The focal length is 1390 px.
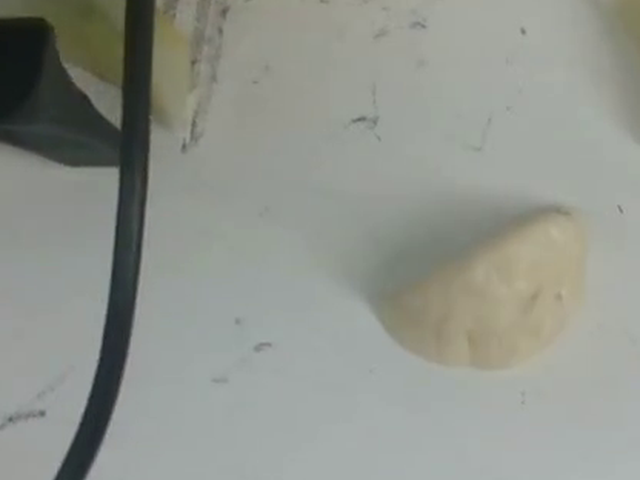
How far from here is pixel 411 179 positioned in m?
0.38

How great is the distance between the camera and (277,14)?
0.40m

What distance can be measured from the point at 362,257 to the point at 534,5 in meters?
0.09

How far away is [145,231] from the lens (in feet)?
1.23

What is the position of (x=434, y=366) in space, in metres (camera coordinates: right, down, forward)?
(0.029, 0.032, 0.353)

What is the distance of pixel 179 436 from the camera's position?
0.35 meters

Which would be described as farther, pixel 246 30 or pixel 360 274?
pixel 246 30

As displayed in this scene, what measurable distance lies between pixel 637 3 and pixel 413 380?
0.12 meters

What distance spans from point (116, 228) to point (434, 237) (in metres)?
0.08

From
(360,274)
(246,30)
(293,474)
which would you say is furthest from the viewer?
(246,30)

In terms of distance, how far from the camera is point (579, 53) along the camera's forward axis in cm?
39.2

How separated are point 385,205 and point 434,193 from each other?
0.01m

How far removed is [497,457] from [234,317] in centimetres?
7.7

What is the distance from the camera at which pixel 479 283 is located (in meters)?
0.34

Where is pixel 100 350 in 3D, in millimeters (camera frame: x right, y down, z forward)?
(-54, 28, 355)

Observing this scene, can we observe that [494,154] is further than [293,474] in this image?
Yes

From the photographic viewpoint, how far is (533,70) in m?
0.39

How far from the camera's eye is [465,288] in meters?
0.34

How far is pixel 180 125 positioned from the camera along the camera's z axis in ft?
1.27

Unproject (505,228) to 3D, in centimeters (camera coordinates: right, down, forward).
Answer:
(4.9, -0.3, 36.8)

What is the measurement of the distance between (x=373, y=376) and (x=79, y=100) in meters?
0.10

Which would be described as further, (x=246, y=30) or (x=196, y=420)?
(x=246, y=30)

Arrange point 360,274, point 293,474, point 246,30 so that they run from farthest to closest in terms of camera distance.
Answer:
point 246,30 > point 360,274 > point 293,474
